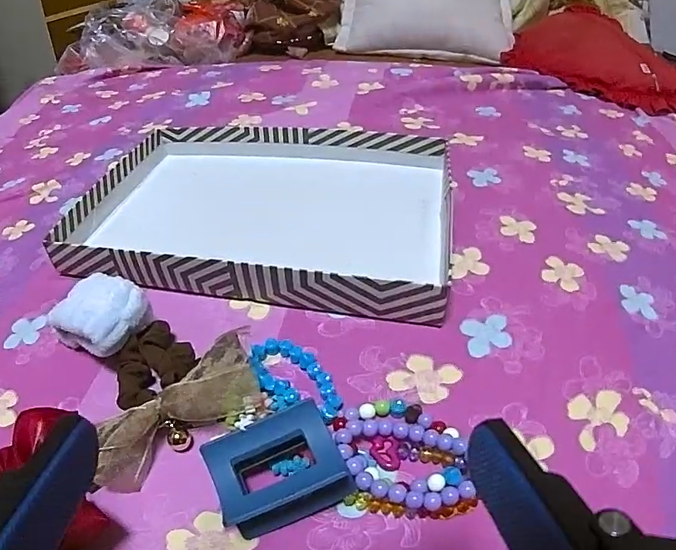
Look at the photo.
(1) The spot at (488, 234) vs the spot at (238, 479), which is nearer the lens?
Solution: spot at (238, 479)
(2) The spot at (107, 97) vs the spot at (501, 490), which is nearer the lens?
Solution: spot at (501, 490)
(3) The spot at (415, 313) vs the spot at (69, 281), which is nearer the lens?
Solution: spot at (415, 313)
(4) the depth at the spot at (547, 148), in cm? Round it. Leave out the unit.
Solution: 53
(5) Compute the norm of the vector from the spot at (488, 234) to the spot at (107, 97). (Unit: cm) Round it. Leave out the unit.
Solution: 72
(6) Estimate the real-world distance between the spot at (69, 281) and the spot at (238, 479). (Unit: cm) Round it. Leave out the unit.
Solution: 26
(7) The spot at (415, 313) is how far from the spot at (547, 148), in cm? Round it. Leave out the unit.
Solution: 35
